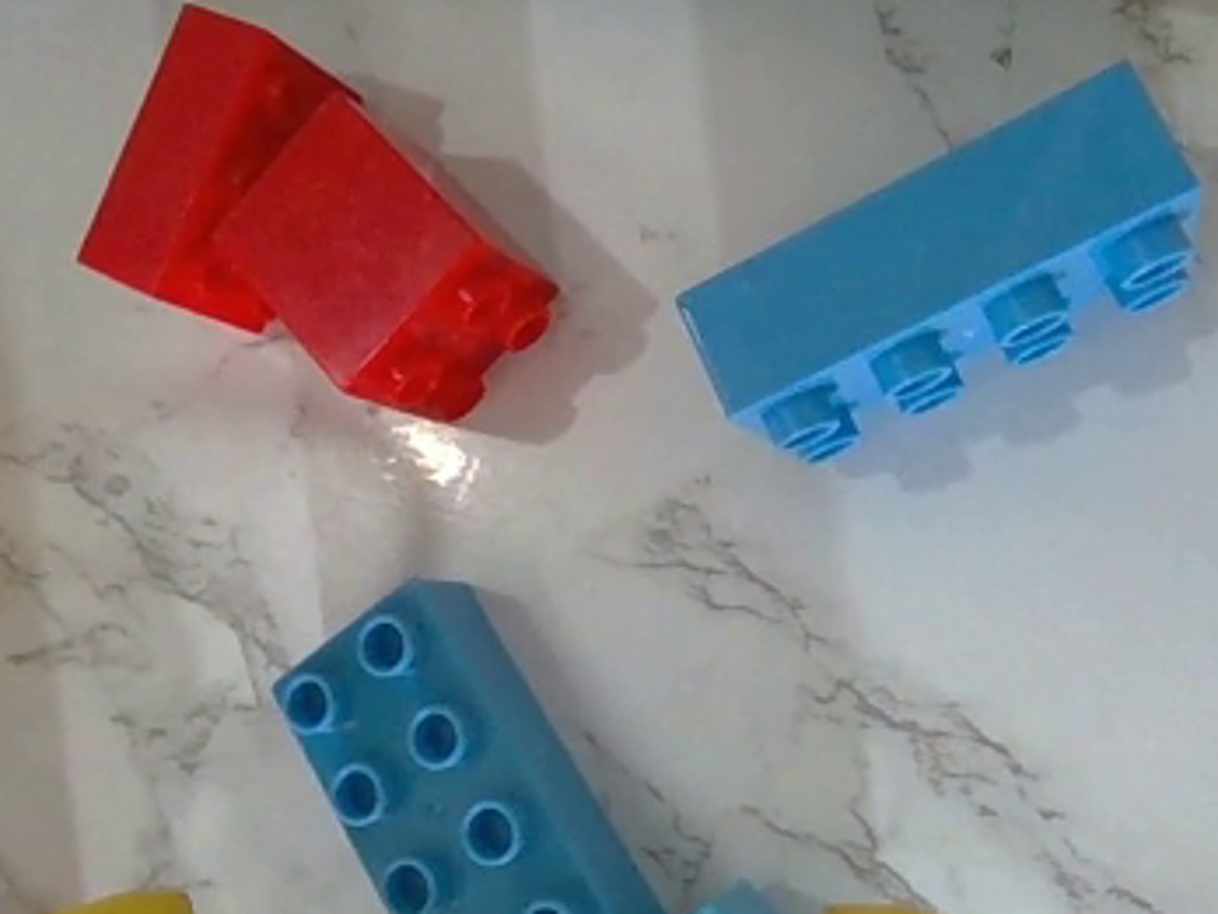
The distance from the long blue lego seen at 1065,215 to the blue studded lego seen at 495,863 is 116 mm.
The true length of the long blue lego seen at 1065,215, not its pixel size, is 63 mm.
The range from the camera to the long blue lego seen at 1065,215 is 169 mm.
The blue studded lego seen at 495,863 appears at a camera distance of 196 mm.
